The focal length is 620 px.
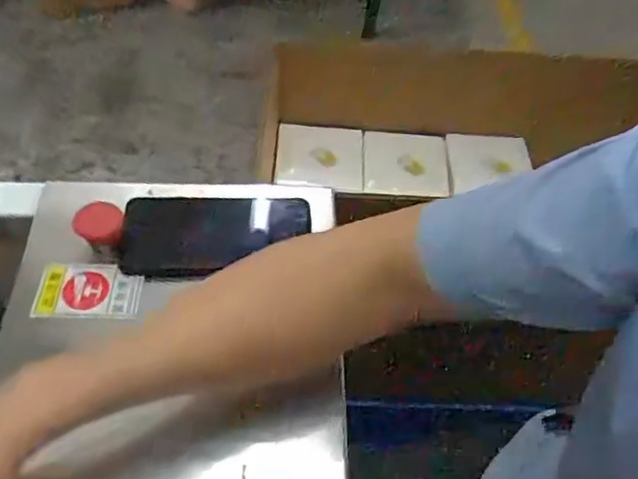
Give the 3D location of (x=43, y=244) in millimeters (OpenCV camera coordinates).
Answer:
(-236, 4, 536)

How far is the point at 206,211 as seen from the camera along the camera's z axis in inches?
21.79

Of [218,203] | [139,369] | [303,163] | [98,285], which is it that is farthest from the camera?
[303,163]

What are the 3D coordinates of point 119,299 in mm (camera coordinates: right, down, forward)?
(-159, 48, 496)

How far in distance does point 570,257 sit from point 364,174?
22.17 inches

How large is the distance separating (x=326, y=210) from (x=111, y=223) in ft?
0.637

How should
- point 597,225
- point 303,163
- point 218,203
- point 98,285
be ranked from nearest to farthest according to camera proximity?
point 597,225 < point 98,285 < point 218,203 < point 303,163

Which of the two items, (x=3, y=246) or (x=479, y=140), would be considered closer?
(x=3, y=246)

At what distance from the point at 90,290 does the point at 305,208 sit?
0.196m

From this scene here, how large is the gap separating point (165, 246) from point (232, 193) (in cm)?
7.8

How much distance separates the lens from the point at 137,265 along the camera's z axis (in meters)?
0.520

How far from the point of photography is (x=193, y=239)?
54.0cm

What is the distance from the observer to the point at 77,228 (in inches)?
20.26

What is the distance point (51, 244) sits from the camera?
53.6cm

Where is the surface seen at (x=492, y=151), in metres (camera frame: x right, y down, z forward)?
(0.246, -0.124, 0.876)

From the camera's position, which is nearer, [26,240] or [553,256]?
[553,256]

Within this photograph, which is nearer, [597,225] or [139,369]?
[597,225]

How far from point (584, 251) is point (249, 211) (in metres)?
0.312

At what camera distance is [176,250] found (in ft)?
1.749

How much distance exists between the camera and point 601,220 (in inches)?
12.10

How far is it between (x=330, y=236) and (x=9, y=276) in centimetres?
29.4

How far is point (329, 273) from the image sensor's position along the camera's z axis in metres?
0.383

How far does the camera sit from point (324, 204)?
0.591m
